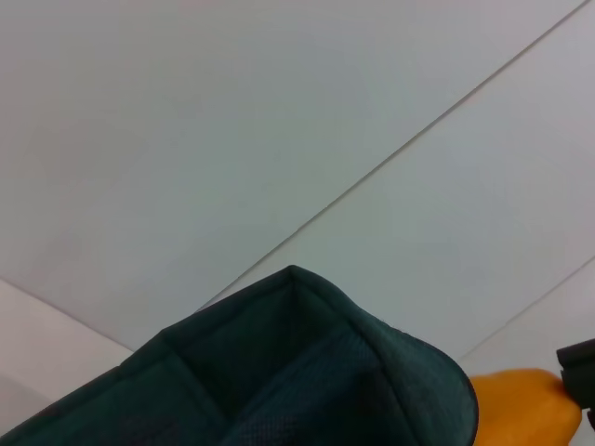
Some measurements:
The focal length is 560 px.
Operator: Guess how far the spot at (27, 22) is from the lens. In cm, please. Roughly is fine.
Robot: Close to 31 cm.
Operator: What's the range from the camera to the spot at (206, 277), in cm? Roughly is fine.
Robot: I'd estimate 47 cm.
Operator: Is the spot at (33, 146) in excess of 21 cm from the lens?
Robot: Yes.
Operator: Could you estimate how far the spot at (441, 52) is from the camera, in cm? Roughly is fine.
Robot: Estimated at 43 cm.
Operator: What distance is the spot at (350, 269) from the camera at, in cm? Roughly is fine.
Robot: The depth is 54 cm.
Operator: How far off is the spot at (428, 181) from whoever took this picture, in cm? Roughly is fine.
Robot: Approximately 51 cm.
